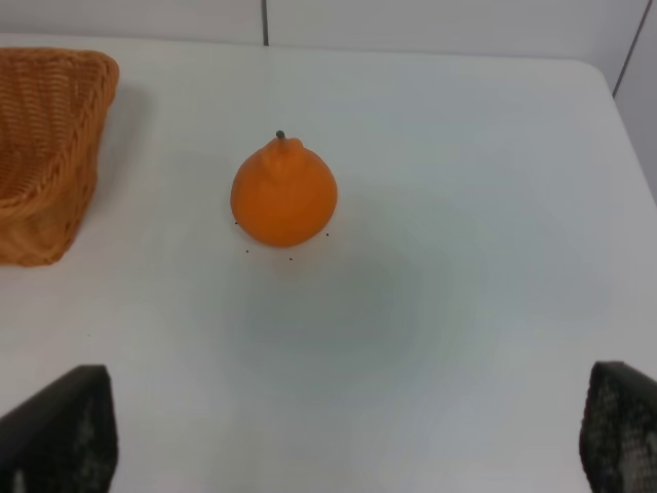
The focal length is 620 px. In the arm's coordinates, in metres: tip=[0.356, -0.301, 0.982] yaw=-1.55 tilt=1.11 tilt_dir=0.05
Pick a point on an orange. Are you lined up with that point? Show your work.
Orange: at (283, 194)
Going straight down, the gripper lands: below the picture
Offset right in the picture ≈ -0.045 m
Offset up in the picture ≈ 0.271 m
Picture right, in the arm's axes = (cos(yaw), sin(yaw)) = (cos(-1.55), sin(-1.55)) = (0.021, -1.000)
Picture up, in the arm's axes = (-sin(yaw), cos(yaw)) = (1.000, 0.021)
Move = offset right × picture right + offset up × picture up = -0.045 × (0.021, -1.000) + 0.271 × (1.000, 0.021) = (0.270, 0.051) m
Target = tip + move = (0.356, -0.301) + (0.270, 0.051) = (0.626, -0.250) m
Length of the move = √(0.270² + 0.051²) = 0.275 m
Lined up (within 0.02 m)? 0.275 ≥ 0.02, so no
